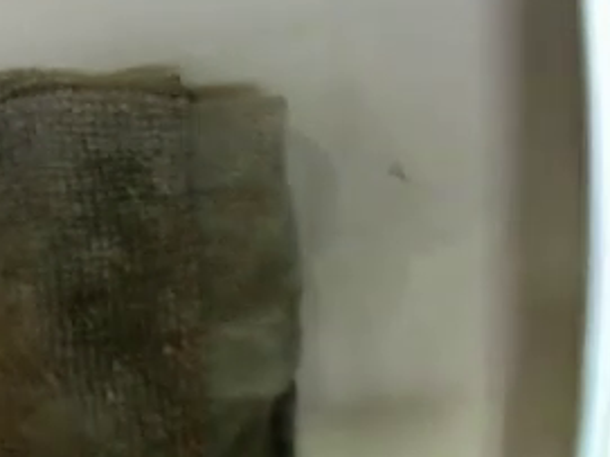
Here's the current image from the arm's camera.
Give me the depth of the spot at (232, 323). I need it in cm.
14.1 centimetres
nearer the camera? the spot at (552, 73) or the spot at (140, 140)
the spot at (140, 140)
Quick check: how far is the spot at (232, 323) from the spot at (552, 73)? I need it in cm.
7.8 centimetres
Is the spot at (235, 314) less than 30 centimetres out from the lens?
yep
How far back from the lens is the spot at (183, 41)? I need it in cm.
13.8 centimetres
